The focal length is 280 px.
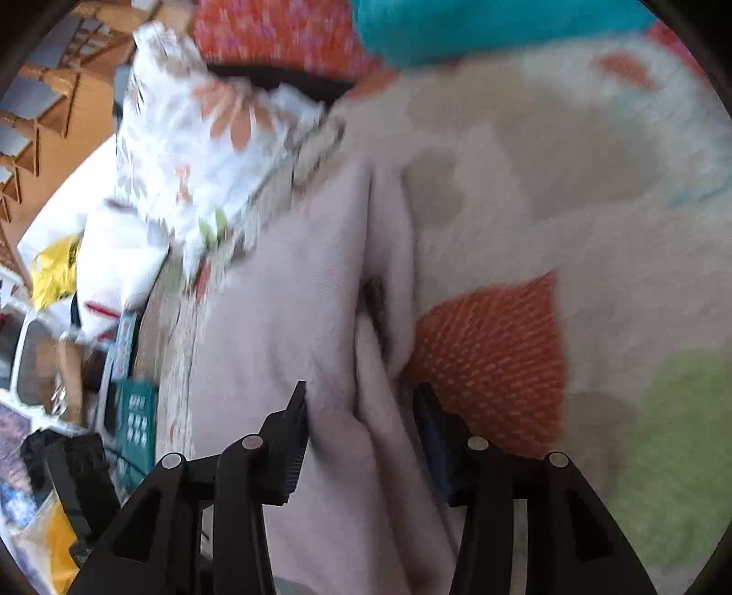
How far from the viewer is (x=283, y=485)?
0.212ft

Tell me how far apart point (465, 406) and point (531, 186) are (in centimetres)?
11.0

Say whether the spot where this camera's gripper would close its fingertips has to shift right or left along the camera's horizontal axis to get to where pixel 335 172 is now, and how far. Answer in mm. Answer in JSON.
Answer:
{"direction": "left", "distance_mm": 26}

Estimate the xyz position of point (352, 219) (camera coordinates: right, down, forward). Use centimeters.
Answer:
(-0.5, -5.2, 14.9)

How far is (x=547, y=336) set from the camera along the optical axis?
9.1cm

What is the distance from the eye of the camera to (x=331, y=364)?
0.380ft

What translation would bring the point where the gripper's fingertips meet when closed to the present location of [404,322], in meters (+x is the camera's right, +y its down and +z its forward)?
(0.019, -0.032, 0.001)

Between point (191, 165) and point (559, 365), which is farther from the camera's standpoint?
point (191, 165)

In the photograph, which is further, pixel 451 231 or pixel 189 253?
pixel 189 253

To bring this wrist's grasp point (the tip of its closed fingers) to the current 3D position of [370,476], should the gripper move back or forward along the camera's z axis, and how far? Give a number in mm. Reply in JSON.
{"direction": "back", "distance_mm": 35}

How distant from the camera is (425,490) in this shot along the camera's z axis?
9.0 cm

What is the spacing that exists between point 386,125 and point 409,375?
20.9 cm

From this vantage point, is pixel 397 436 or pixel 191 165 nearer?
pixel 397 436

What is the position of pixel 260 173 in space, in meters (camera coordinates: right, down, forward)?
(-0.153, -0.213, 0.368)

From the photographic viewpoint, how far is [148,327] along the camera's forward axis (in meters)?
0.623

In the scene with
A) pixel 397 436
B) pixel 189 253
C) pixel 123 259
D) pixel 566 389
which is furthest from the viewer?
pixel 123 259

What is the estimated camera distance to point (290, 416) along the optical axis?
94 mm

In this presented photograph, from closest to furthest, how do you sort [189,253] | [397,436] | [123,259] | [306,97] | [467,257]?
[397,436]
[467,257]
[306,97]
[189,253]
[123,259]

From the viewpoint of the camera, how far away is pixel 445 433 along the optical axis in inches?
3.19

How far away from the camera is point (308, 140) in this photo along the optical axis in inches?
12.17

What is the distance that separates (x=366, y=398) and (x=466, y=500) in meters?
0.058

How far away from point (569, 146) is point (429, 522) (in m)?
0.189

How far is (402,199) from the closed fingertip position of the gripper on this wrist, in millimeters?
112

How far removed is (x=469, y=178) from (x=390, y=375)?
0.384 feet

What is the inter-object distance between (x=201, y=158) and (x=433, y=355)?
0.434 metres

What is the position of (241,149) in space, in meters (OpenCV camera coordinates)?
(-0.176, -0.240, 0.333)

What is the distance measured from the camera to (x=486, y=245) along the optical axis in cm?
12.2
